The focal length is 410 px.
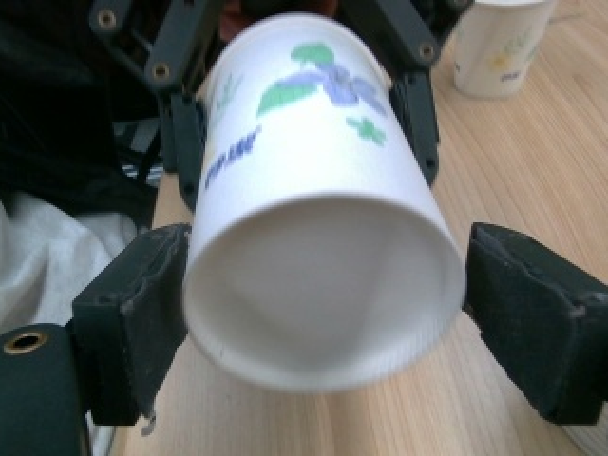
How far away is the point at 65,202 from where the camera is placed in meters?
0.32

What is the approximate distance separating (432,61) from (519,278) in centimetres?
8.5

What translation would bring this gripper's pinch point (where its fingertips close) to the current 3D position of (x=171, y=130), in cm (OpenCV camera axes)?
(-4.7, -3.7, 1.6)

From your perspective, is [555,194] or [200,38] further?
[555,194]

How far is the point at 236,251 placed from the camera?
0.270ft

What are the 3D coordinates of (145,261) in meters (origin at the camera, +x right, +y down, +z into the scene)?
(-0.029, 0.006, 0.076)

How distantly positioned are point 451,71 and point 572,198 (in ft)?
0.53

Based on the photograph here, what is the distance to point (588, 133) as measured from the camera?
0.976 ft

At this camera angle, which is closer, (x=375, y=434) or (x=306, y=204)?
(x=306, y=204)

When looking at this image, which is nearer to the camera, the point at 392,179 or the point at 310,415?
the point at 392,179

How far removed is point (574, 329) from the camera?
6.5 centimetres

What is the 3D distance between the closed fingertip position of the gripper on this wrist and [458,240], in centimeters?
17.3

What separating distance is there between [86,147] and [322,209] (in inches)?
12.08

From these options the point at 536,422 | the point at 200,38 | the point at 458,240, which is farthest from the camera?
the point at 458,240

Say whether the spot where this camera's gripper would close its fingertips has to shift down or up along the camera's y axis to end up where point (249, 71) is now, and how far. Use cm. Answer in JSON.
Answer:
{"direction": "up", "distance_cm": 5.0}

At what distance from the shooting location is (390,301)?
0.303 feet

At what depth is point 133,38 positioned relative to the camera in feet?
0.45

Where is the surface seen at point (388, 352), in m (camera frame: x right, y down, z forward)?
(0.020, 0.030, 0.099)

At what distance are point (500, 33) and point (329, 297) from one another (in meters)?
0.28

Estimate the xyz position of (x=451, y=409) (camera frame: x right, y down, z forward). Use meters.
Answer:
(0.071, 0.088, 0.201)

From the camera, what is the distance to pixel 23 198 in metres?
0.29

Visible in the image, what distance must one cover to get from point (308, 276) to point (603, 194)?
0.852 ft

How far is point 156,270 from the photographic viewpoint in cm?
7.4

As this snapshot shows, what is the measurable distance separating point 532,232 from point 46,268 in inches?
11.94

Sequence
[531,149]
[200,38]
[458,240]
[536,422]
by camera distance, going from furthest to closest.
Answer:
[531,149], [458,240], [536,422], [200,38]

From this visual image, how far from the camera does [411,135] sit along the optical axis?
0.439 feet

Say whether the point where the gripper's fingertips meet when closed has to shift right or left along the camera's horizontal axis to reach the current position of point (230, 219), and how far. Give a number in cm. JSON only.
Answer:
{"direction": "left", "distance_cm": 2.0}
